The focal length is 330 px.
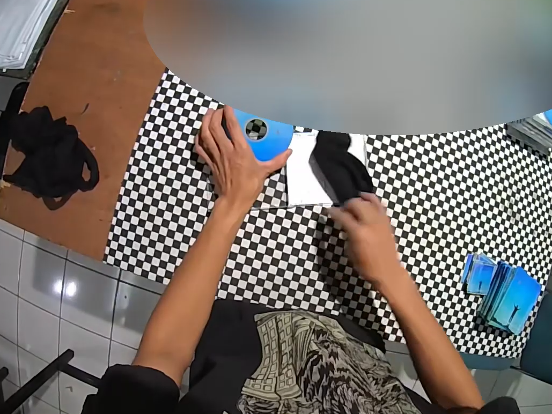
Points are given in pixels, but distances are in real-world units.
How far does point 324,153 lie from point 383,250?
0.620ft

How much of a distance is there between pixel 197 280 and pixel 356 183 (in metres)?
0.292

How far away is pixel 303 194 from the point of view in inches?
21.56

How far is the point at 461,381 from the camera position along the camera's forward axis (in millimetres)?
362

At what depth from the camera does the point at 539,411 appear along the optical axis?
131.4cm

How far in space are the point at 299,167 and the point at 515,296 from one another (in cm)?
50.2

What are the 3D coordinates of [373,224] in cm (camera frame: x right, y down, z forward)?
(13.4, 2.3, 44.3)

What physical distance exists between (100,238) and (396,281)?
0.490m

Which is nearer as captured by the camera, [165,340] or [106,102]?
[165,340]

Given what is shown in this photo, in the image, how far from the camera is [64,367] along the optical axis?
1.199 m

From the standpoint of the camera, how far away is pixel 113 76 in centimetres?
52.9

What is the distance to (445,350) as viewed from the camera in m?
0.384

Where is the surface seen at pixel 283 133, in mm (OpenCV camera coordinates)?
(12, -117, 518)

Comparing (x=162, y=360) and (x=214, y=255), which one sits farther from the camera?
(x=214, y=255)

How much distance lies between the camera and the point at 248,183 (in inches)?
19.63

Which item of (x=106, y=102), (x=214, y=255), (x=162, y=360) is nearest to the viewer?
(x=162, y=360)

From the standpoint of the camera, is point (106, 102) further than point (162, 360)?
Yes

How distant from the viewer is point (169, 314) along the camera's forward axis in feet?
1.218

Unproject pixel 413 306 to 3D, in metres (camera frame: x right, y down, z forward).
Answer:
(0.192, 0.138, 0.420)

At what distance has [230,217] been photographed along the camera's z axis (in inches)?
19.09

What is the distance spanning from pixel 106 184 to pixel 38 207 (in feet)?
0.534

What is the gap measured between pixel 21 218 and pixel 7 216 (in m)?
0.046

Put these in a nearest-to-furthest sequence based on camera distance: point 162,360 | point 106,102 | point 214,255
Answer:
1. point 162,360
2. point 214,255
3. point 106,102
